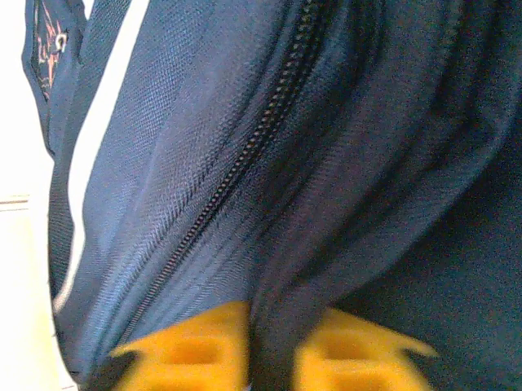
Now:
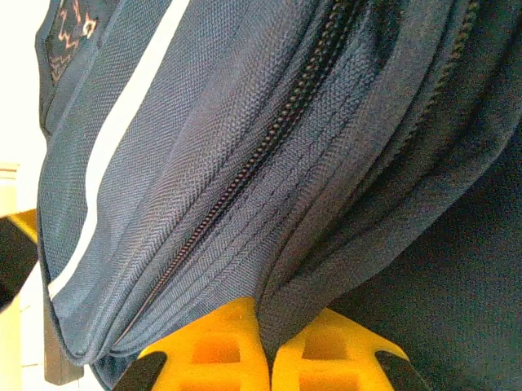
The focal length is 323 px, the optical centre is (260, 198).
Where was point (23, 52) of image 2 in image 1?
[11, 84]
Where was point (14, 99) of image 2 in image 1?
[12, 131]
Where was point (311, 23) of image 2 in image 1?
moved
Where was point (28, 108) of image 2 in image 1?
[28, 138]
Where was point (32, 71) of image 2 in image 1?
[23, 101]
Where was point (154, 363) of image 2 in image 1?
on the gripper
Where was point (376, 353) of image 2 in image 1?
on the gripper
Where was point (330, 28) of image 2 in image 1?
moved
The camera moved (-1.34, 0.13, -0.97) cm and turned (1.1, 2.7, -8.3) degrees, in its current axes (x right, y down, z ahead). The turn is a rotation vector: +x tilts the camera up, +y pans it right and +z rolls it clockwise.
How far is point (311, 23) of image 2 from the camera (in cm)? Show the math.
Same point in image 1: it moved, so can't triangulate
Depth ≈ 6.6 cm
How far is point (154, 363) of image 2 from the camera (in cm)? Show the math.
Same point in image 1: it moves with the camera, so can't triangulate
Depth ≈ 6.0 cm
